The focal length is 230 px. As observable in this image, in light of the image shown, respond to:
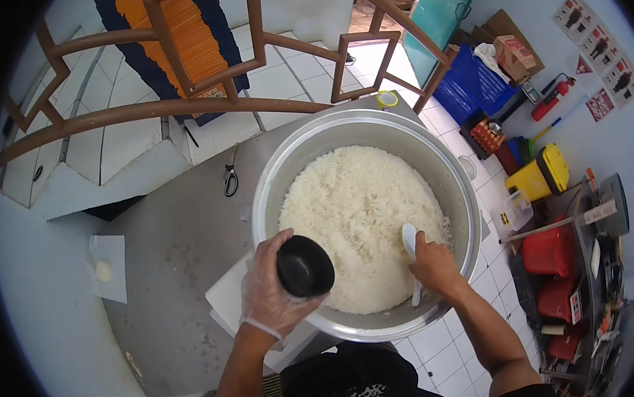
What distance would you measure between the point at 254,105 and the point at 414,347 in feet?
5.575

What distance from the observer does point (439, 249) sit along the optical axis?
0.381m

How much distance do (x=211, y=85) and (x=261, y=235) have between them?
42.9 centimetres

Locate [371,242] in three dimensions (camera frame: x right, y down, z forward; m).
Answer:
(0.126, 0.104, 0.507)

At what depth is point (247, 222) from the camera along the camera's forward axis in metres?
0.413

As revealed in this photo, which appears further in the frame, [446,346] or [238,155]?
[446,346]

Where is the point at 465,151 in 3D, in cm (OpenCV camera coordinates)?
(140.5, -45.8, 176.9)

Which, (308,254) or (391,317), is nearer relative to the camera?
(308,254)

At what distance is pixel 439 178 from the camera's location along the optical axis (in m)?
0.505

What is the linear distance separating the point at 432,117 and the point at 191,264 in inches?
88.03

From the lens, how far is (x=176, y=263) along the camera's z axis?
599mm

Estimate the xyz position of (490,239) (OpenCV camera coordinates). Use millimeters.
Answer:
(1449, 345, 1449)

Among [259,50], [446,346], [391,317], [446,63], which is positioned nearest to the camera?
[391,317]

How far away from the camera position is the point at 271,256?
0.275 meters

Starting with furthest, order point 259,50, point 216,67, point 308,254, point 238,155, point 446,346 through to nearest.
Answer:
1. point 446,346
2. point 238,155
3. point 216,67
4. point 259,50
5. point 308,254

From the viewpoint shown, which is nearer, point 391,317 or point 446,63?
point 391,317

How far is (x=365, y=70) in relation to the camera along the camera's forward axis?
6.851ft

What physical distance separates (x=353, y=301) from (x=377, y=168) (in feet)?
1.070

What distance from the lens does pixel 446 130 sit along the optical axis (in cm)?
184.2

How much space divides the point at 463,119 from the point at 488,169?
554 millimetres

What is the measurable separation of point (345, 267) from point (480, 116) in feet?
7.291

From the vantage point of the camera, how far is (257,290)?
26.1cm

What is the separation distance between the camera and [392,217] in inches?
19.99
